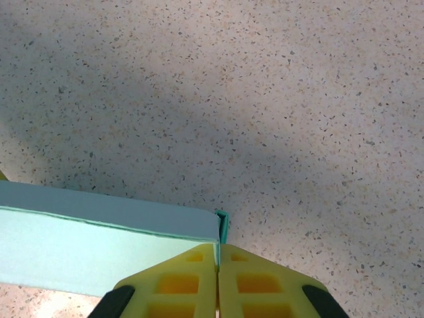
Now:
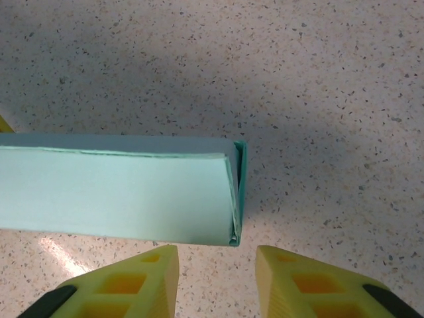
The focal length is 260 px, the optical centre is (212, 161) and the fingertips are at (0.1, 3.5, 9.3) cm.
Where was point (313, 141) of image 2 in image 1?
[297, 159]
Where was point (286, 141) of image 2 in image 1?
[273, 158]
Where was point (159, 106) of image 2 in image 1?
[156, 120]
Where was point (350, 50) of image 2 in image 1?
[332, 78]
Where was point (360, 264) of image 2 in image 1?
[336, 271]
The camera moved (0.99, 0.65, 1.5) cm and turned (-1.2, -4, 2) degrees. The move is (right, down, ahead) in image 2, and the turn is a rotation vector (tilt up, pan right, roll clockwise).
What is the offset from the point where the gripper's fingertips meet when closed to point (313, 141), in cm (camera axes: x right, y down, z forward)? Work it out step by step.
Same point in image 1: (297, 159)
Lens distortion: small
Without the rotation = (297, 159) rotated by (1.2, 4, -2) degrees = (317, 150)
Disparity in y = 150 - 141 = 9 px, too small to triangulate
Depth by eye ≈ 20.1 cm
Right of the camera = (x - centre x) × depth / focal length = (313 - 212) × 20.1 / 260 = 7.8 cm
Down from the camera = (y - centre y) × depth / focal length = (141 - 161) × 20.1 / 260 = -1.5 cm
Offset = (right, down, depth) - fingertips = (7.8, -1.5, 20.1) - (0.1, 3.5, 9.3) = (7.7, -5.0, 10.8) cm
Between the fingers? no
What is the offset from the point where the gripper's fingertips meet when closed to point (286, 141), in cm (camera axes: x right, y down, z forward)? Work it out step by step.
Same point in image 1: (273, 158)
Lens distortion: small
Without the rotation = (273, 158) rotated by (1.2, 4, -2) degrees = (292, 150)
Disparity in y = 150 - 141 = 9 px, too small to triangulate
Depth by eye ≈ 20.4 cm
Right of the camera = (x - centre x) × depth / focal length = (286 - 212) × 20.4 / 260 = 5.8 cm
Down from the camera = (y - centre y) × depth / focal length = (141 - 161) × 20.4 / 260 = -1.6 cm
Offset = (right, down, depth) - fingertips = (5.8, -1.6, 20.4) - (0.1, 3.5, 9.3) = (5.7, -5.1, 11.1) cm
Between the fingers? no
